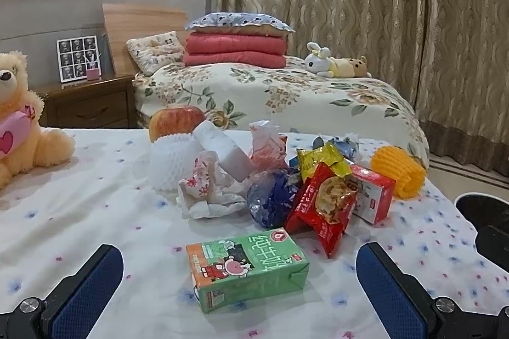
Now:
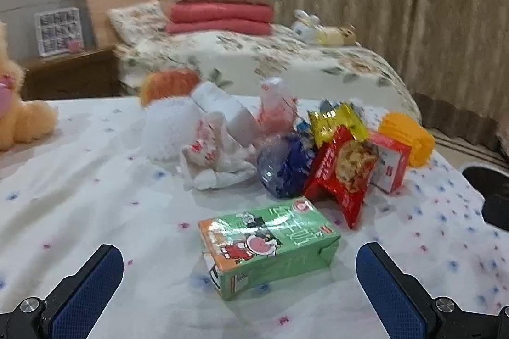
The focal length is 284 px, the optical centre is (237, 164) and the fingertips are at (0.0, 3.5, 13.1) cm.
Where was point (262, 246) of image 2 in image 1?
[236, 268]
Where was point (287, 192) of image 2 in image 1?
[271, 223]
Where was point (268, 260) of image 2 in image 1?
[241, 280]
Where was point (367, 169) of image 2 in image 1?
[347, 203]
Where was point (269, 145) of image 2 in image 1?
[257, 181]
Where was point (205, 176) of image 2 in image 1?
[199, 207]
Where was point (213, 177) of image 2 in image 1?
[206, 208]
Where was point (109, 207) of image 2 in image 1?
[115, 230]
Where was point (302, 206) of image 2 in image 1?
[279, 236]
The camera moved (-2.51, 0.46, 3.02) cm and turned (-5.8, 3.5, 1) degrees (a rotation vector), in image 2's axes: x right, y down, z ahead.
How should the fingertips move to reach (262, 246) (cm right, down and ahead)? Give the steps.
Same point in image 1: (236, 268)
Lens distortion: small
Corrected for the turn = (236, 268) rotated by (5.8, -3.5, -1) degrees = (220, 237)
Disparity in x = 220 − 262 = -42 px
Pixels from centre = 220 − 237 = -17 px
Depth = (focal length × move right − pixels from centre × move ahead) ÷ disparity = (284 × (-2.51) − (-17) × 3.02) ÷ (-42) = (-712.84 − (-51.34)) ÷ (-42) = -661.5 ÷ (-42) = 15.8 cm
Right of the camera = (x − centre x) × depth ÷ focal length = (262 − 237) × 15.8 ÷ 284 = 1.4 cm
Down from the camera = (y − centre y) × depth ÷ focal length = (246 − 164) × 15.8 ÷ 284 = 4.6 cm
Offset = (right, down, depth) − fingertips = (1.4, 4.6, 15.8) − (0.0, 3.5, 13.1) = (1.4, 1.1, 2.7) cm
Between the fingers? no
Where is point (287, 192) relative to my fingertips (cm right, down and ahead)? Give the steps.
Same point in image 1: (271, 223)
Lens distortion: small
Corrected for the turn = (271, 223) rotated by (5.8, -3.5, -1) degrees = (254, 193)
Disparity in x = 254 − 287 = -33 px
Pixels from centre = 254 − 237 = 17 px
Depth = (focal length × move right − pixels from centre × move ahead) ÷ disparity = (284 × (-2.51) − 17 × 3.02) ÷ (-33) = (-712.84 − 51.34) ÷ (-33) = -764.18 ÷ (-33) = 23.2 cm
Right of the camera = (x − centre x) × depth ÷ focal length = (287 − 237) × 23.2 ÷ 284 = 4.1 cm
Down from the camera = (y − centre y) × depth ÷ focal length = (192 − 164) × 23.2 ÷ 284 = 2.3 cm
Offset = (right, down, depth) − fingertips = (4.1, 2.3, 23.2) − (0.0, 3.5, 13.1) = (4.1, -1.2, 10.1) cm
Between the fingers? no
